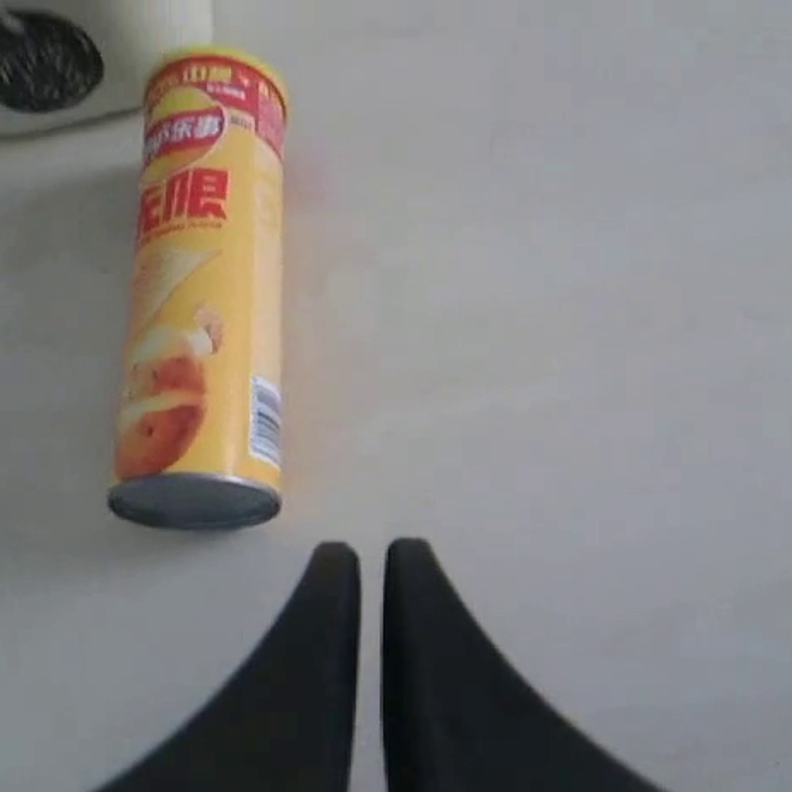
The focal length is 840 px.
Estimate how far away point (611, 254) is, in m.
0.393
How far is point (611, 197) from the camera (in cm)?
40.7
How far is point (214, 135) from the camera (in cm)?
37.3
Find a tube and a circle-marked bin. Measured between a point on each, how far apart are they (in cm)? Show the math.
Tube: at (200, 341), depth ≈ 33.1 cm
Circle-marked bin: at (38, 67), depth ≈ 43.1 cm
Difference across the image ≈ 17.5 cm
Depth difference = 43.1 - 33.1 = 10.0 cm
Straight-line distance = sqrt(difference across the image^2 + depth difference^2) = sqrt(17.5^2 + 10.0^2) = 20.2 cm
